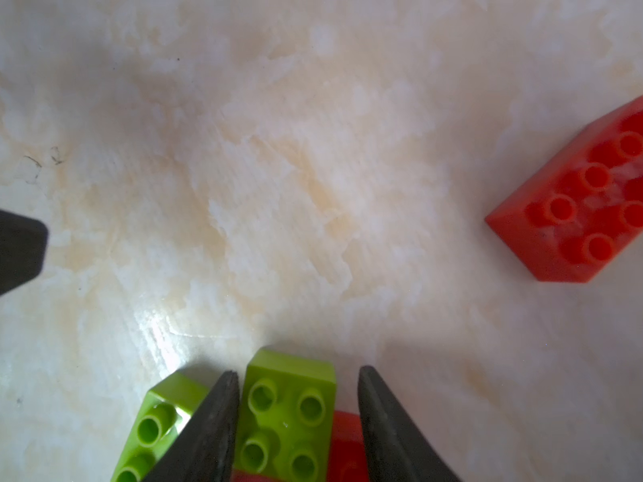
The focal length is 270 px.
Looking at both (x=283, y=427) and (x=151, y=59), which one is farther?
(x=151, y=59)

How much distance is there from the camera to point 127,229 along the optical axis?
0.382 ft

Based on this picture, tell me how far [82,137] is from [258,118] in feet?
0.29

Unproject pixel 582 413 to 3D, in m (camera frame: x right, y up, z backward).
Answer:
(0.098, -0.061, -0.114)

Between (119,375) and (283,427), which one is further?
(119,375)

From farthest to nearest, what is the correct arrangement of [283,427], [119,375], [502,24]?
1. [502,24]
2. [119,375]
3. [283,427]

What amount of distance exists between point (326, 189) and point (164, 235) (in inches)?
2.99

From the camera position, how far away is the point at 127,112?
4.81 inches

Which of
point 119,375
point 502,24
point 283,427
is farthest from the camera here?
point 502,24

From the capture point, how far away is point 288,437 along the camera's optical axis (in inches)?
3.49

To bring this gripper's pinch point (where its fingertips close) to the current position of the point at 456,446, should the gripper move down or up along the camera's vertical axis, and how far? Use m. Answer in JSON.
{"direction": "down", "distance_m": 0.026}

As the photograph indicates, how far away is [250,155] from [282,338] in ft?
0.25

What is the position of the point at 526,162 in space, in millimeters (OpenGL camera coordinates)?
(87, 32, -124)

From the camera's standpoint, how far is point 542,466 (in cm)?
11.1

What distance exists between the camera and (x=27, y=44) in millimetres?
125

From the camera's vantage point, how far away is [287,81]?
4.93 inches

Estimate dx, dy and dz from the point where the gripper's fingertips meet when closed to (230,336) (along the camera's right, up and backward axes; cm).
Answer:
(-3.1, 1.0, -1.6)

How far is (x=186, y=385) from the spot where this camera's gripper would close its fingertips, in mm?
47

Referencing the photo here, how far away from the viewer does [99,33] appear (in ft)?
0.41

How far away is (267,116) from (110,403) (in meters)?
0.14

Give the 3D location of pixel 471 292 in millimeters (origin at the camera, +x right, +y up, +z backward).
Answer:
(61, -19, -117)

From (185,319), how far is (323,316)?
0.06 m

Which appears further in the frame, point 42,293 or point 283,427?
point 42,293

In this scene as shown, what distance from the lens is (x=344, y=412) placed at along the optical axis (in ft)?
0.36

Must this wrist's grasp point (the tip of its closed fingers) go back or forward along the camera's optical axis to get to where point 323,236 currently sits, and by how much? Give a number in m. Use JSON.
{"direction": "forward", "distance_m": 0.022}

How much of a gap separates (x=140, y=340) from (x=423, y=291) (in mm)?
122

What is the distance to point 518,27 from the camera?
130 millimetres
